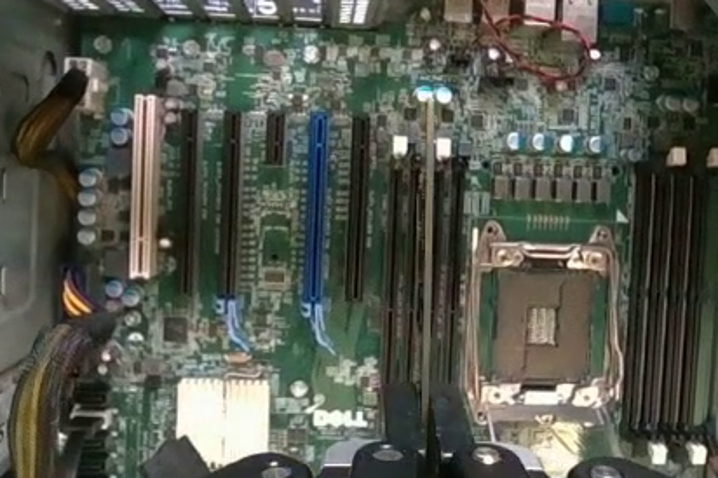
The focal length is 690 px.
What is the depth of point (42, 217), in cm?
31.5
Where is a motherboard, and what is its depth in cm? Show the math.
Position in the image: (290, 185)
Edges: (75, 261), (632, 233)
Apparent size = sqrt((632 - 75)^2 + (261 - 233)^2) = 558 px
Physical size ≈ 27.8 cm
Depth = focal length * physical size / apparent size = 690 * 27.8 / 558 = 34.4 cm
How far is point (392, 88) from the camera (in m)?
0.34
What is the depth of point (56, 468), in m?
0.27
